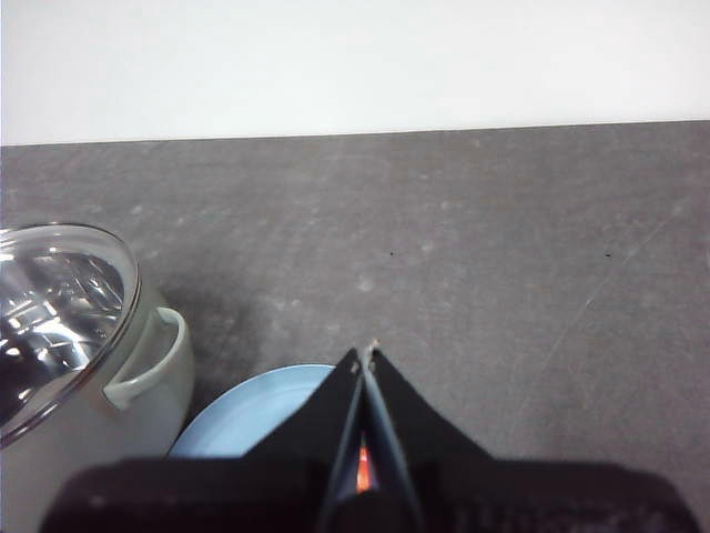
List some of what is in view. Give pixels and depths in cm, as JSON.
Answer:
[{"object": "steamer", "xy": [101, 401], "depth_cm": 31.9}, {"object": "plate", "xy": [239, 416], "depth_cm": 42.2}]

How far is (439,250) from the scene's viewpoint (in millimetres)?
565

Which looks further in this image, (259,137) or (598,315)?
(259,137)

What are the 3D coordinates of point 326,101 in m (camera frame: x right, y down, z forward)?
(-0.058, -0.253, 0.775)

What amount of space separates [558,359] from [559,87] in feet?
1.45

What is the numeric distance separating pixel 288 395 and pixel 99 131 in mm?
687

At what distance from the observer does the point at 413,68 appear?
2.370 ft

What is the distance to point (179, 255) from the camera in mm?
611

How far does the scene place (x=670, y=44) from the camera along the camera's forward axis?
65.2 cm

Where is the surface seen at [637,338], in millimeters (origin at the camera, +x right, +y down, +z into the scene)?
(242, 65, 445)

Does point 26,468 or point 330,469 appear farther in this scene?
point 26,468

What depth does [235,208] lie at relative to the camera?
0.68 metres

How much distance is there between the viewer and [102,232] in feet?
1.35

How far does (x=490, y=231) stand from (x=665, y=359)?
0.723ft

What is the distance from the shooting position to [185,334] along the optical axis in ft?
1.15

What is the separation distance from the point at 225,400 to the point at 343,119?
0.51 m

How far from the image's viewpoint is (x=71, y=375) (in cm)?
46.7

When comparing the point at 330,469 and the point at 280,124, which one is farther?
the point at 280,124
